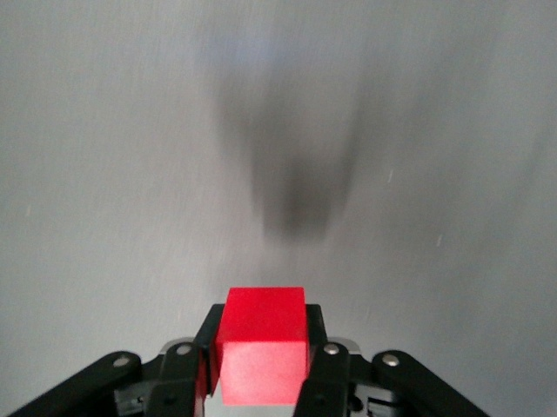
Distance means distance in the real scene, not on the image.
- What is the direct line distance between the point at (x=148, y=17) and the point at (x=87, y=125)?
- It comes to 2.4 in.
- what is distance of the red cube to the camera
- Close to 4.9 in.
